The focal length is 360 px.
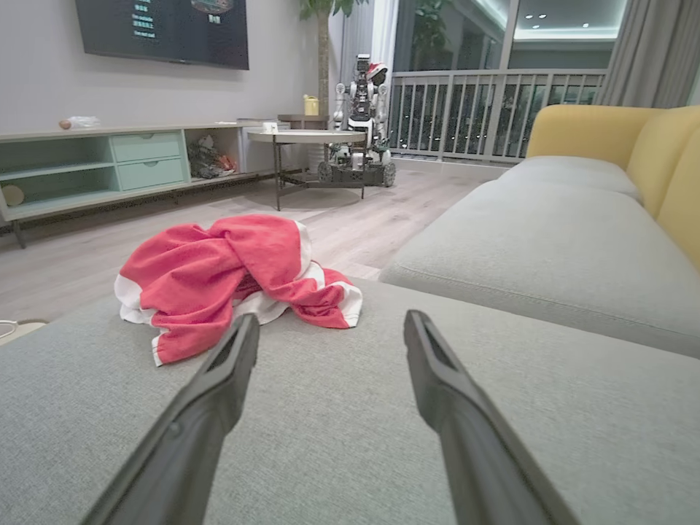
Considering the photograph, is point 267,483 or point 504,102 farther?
point 504,102

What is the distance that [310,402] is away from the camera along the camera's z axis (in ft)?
0.94

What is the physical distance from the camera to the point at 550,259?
64.3 cm

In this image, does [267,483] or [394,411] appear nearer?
[267,483]

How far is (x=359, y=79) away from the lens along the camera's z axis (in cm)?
277.9

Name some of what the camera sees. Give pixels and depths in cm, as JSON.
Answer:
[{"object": "garment", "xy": [223, 272], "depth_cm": 38.2}]

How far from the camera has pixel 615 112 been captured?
2.13 metres

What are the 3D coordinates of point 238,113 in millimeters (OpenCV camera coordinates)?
(-877, -1174, 2814)

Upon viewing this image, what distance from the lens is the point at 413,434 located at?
0.858ft

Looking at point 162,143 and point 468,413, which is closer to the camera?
point 468,413

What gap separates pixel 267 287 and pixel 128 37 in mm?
2341

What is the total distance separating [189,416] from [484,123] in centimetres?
385.2

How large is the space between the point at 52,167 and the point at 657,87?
3.81 m

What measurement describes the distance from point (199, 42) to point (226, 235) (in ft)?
8.37

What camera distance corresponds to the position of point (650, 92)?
2.63 m

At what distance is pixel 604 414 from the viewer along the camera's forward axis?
0.29 meters

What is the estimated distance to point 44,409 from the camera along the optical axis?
11.03 inches

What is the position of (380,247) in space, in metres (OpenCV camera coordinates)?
(0.140, -0.068, 1.700)
